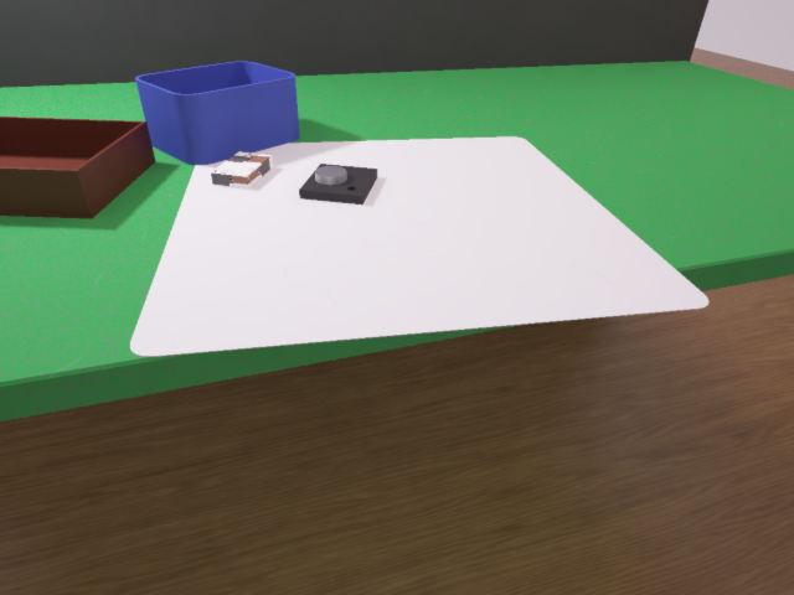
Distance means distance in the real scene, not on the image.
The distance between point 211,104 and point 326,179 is 157 mm.
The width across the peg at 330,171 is 31 mm.
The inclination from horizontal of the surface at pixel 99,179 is 90 degrees.
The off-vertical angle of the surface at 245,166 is 89 degrees.
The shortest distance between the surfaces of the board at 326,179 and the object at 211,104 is 98 mm.
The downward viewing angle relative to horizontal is 34 degrees.
